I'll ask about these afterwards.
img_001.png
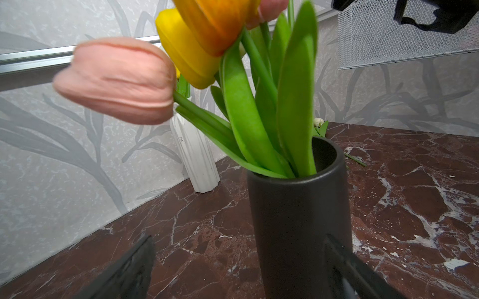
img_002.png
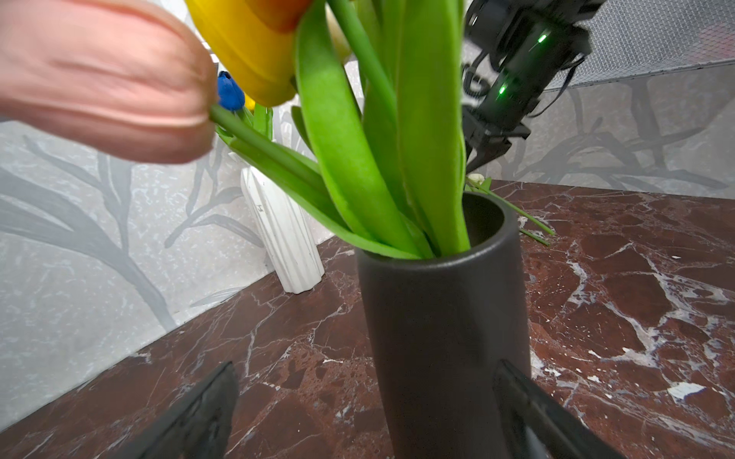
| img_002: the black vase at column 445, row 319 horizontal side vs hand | right |
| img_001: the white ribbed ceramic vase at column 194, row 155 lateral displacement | 10.8 cm left |
